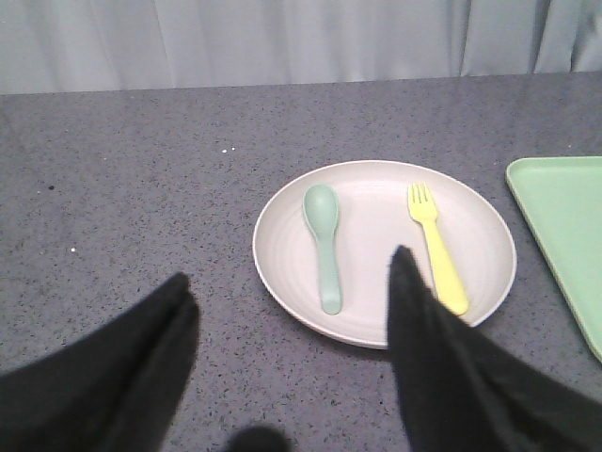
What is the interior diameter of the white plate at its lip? 21.6cm
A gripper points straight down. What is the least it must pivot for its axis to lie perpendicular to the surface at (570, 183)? 1°
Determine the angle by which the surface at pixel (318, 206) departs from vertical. 77°
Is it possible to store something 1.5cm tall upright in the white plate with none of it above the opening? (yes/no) Yes
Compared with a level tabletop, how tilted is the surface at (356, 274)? 1°
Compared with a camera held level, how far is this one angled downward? 43°
